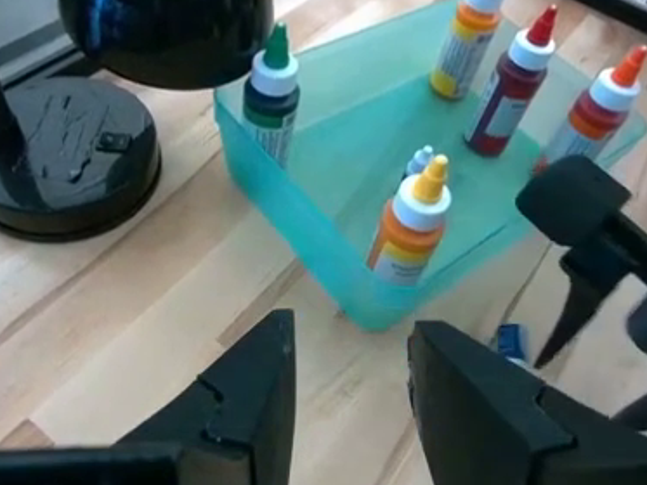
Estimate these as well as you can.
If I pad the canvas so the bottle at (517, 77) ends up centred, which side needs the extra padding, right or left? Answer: Right
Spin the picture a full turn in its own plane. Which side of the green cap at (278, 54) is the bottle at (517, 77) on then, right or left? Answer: Right
